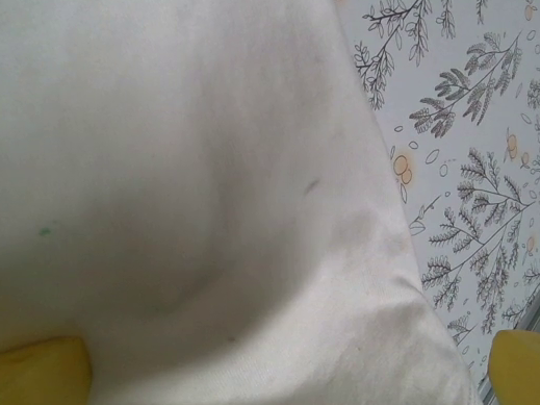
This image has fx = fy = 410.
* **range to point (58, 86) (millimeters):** 91
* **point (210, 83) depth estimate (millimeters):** 112
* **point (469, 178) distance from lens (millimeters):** 199
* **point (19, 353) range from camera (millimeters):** 84
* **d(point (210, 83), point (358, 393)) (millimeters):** 109
